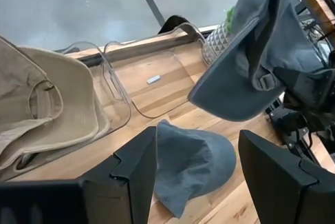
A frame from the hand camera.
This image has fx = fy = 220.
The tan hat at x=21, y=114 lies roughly 37.3 centimeters from the fingertips.
